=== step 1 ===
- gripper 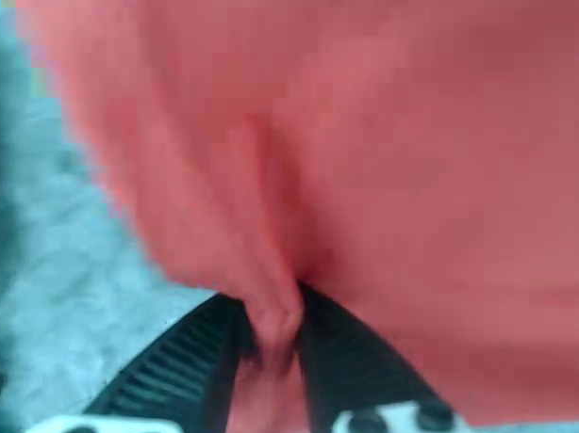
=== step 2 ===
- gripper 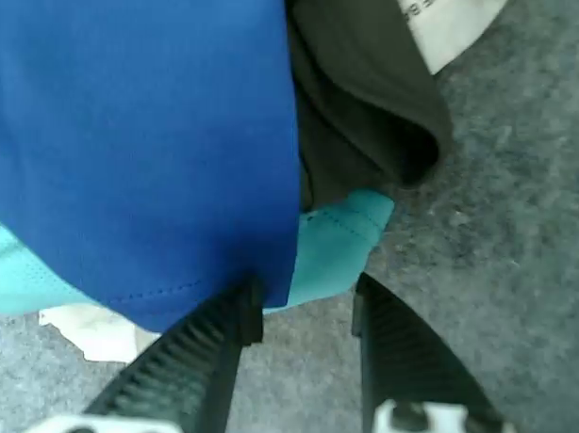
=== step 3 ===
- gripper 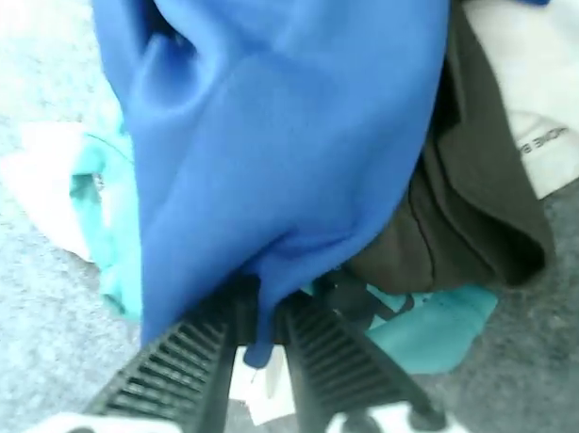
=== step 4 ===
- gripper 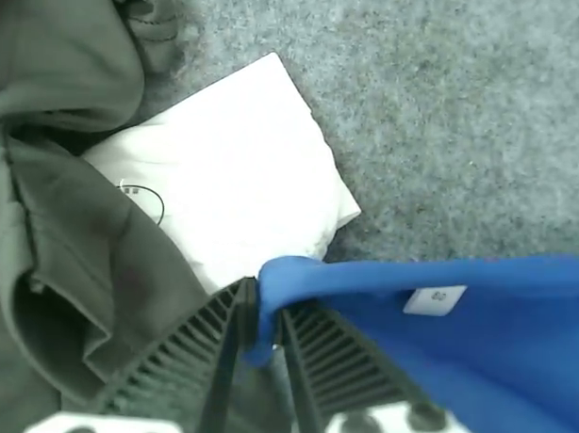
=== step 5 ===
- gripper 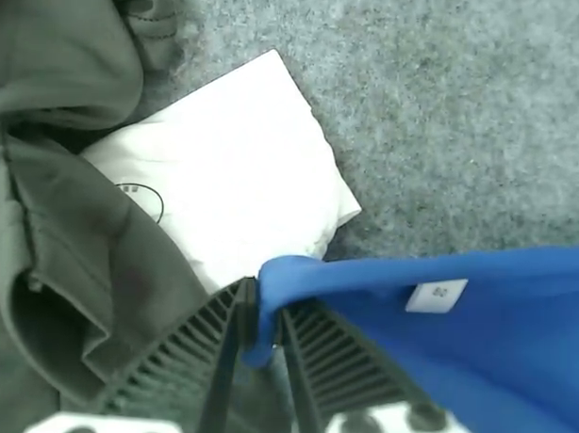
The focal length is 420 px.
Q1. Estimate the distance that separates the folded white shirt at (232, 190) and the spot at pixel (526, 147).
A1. approx 0.113 metres

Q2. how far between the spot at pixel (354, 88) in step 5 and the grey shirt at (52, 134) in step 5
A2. Somewhere around 0.106 metres.

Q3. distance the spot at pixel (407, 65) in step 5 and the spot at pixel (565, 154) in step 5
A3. Around 0.069 metres.

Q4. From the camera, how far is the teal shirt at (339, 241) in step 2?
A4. Roughly 0.144 metres from the viewpoint.

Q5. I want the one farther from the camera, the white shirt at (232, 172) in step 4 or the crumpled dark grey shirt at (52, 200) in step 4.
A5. The white shirt is further away.

